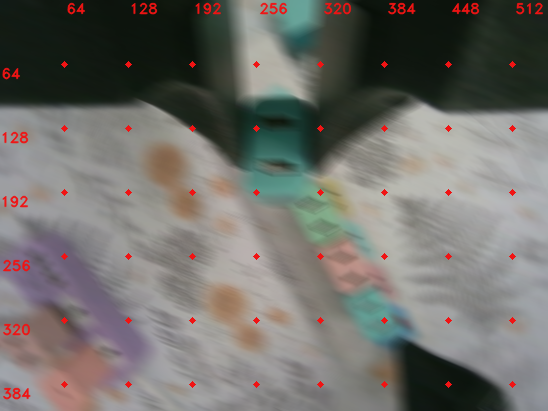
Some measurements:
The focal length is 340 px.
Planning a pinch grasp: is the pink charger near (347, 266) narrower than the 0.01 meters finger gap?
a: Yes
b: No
b
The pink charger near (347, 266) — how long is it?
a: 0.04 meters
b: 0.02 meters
a
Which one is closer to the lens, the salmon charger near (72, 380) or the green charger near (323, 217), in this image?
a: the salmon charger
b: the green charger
b
